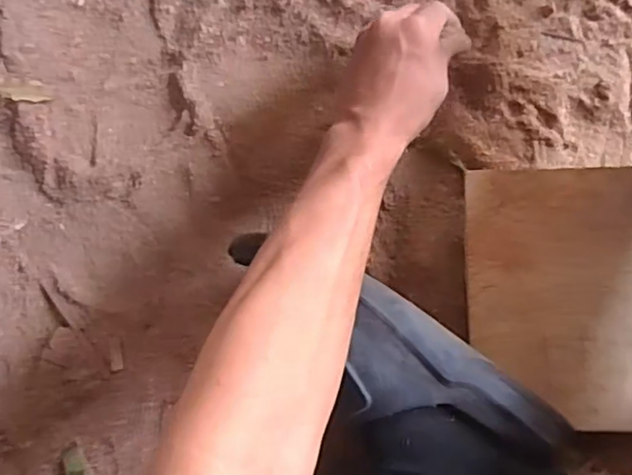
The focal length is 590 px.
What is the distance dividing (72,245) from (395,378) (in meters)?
0.341

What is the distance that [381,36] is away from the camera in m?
0.400

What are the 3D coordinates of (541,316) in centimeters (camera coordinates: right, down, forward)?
(16.4, 5.8, 41.6)

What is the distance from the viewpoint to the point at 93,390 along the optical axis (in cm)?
51.6

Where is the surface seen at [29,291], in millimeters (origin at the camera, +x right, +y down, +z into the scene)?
(-257, 49, 565)

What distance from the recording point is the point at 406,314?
37.6 cm

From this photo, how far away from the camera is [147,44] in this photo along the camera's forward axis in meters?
0.575

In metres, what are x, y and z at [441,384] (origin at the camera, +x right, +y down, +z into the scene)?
(0.078, 0.091, 0.359)

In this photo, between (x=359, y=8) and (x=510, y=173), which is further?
(x=359, y=8)

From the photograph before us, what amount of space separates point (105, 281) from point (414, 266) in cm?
27.4

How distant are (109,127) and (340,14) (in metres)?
0.234

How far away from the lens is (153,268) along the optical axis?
0.534m

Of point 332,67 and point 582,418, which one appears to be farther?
point 332,67

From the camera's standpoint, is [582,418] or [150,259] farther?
[150,259]

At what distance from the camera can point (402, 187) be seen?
1.584ft

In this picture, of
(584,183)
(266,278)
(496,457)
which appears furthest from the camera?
(584,183)

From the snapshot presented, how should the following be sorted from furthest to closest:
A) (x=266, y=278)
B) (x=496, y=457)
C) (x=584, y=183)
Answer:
(x=584, y=183) > (x=496, y=457) > (x=266, y=278)

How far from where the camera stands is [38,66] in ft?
1.895

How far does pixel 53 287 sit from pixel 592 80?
503mm

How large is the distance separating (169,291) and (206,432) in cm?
28.3

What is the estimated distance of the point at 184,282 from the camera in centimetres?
53.1

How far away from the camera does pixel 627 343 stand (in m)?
0.407

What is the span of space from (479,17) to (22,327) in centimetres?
48.3
